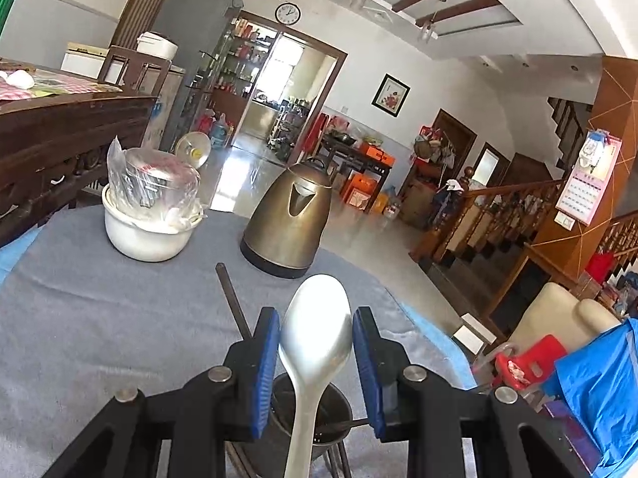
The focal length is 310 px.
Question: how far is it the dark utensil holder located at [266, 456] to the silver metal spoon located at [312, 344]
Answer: around 195 mm

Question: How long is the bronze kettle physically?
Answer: around 240 mm

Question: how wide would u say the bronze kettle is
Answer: around 139 mm

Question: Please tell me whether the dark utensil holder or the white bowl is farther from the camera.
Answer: the white bowl

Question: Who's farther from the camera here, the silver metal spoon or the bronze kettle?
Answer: the bronze kettle

